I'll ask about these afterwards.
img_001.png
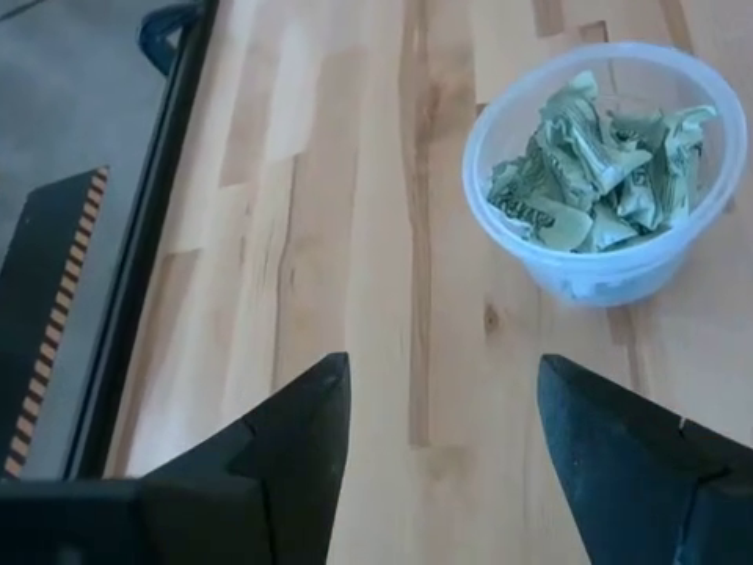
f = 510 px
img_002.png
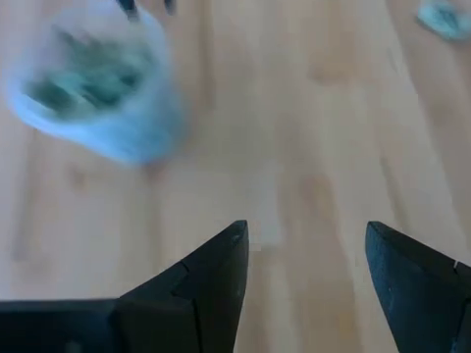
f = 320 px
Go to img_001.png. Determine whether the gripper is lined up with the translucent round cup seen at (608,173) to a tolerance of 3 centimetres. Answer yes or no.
No.

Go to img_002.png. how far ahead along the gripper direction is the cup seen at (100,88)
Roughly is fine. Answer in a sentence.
The gripper's remaining advance to be level with the cup seen at (100,88) is 12 centimetres.

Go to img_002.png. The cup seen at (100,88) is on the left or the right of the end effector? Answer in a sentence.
To line up with the cup seen at (100,88), the gripper must shift left.

